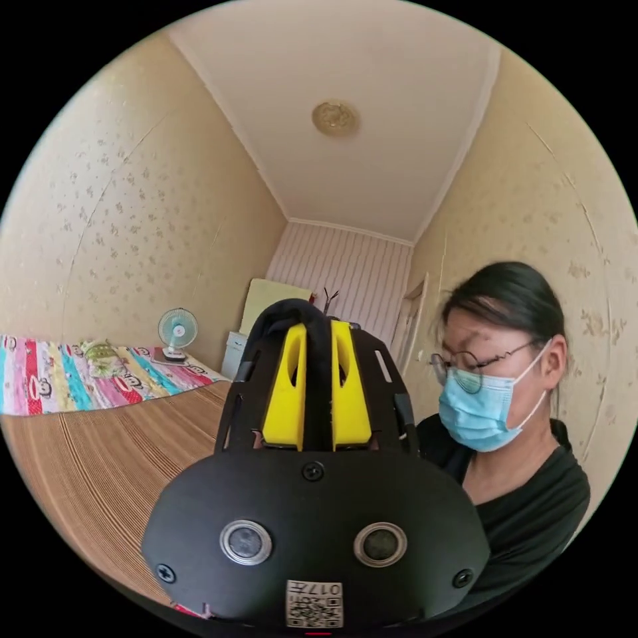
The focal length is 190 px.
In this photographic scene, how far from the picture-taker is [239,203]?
264.4 centimetres

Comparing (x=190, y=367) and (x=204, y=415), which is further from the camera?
(x=190, y=367)

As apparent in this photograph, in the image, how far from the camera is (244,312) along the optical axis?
352.2 cm

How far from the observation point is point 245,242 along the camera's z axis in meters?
3.146

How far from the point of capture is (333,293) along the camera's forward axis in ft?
11.969

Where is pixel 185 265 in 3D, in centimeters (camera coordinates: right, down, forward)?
(-186.0, -84.0, 208.5)

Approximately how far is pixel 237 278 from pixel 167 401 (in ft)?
8.596

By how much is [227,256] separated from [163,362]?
1982 mm

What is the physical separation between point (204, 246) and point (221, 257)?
411 millimetres

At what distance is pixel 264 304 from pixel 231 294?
0.632 meters

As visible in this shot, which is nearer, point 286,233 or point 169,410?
point 169,410

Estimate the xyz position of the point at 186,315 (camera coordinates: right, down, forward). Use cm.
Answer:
(-157.0, -13.6, 184.0)

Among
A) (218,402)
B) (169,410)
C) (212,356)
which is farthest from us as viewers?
(212,356)

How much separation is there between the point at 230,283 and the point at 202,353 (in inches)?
51.75

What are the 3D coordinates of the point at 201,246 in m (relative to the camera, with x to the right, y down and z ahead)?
(-1.749, -1.158, 2.240)

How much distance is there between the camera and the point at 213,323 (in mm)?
2888

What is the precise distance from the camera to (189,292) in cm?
226.0

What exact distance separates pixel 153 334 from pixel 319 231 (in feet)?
12.103

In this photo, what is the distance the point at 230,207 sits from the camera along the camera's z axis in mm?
2506

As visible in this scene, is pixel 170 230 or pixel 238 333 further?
pixel 238 333

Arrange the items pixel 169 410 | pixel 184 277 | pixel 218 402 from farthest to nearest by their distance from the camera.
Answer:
pixel 184 277 → pixel 218 402 → pixel 169 410

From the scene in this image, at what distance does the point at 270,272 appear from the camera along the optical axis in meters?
3.984

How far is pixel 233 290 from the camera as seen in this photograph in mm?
3196
